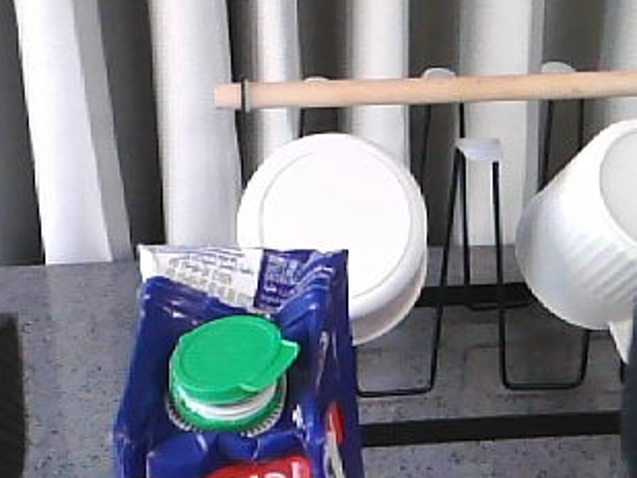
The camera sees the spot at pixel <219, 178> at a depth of 0.679 m.
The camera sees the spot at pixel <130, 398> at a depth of 0.272 m.
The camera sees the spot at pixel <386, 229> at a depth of 0.454 m.
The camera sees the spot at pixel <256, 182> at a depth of 0.470 m.
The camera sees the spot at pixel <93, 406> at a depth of 0.580 m.
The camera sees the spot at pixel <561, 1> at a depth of 0.650 m.
